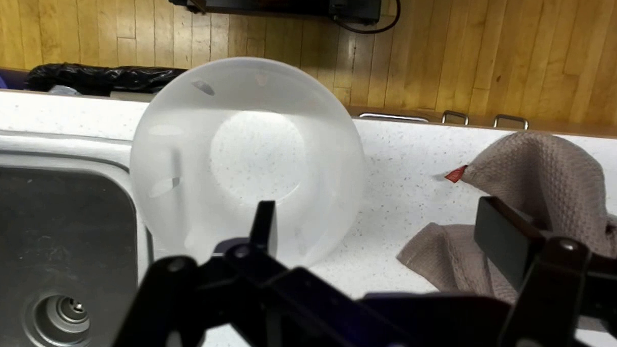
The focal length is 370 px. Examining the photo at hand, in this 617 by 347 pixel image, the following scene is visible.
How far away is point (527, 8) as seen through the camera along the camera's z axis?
4.006 feet

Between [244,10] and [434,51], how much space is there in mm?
633

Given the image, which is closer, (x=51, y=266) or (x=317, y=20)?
(x=51, y=266)

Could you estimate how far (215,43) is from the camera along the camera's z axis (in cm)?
120.4

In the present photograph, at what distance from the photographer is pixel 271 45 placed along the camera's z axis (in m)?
1.211

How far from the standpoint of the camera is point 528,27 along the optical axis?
123.7 cm

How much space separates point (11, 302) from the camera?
1.905ft

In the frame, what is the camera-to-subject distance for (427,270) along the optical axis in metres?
0.434

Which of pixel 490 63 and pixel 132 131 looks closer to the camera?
pixel 132 131

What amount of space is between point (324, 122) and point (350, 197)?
0.255 feet

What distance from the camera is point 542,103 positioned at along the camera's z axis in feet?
4.290

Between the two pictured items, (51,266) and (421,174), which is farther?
(51,266)

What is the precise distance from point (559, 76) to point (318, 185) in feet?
4.237

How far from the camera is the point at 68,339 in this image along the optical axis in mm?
613

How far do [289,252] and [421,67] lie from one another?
106.4 cm

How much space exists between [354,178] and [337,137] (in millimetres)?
42

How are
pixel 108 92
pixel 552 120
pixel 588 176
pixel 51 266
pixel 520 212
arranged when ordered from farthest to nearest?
pixel 552 120
pixel 108 92
pixel 51 266
pixel 520 212
pixel 588 176

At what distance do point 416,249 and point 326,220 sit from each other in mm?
138

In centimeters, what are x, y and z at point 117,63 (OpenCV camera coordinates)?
(-62.6, -36.0, 121.1)

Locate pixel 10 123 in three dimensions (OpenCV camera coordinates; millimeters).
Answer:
(-309, -52, 384)

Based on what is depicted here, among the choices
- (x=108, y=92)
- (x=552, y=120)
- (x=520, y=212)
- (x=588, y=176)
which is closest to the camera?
(x=588, y=176)

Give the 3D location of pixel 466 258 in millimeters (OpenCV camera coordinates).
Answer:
(171, 92, 402)

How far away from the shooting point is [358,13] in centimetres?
111.6
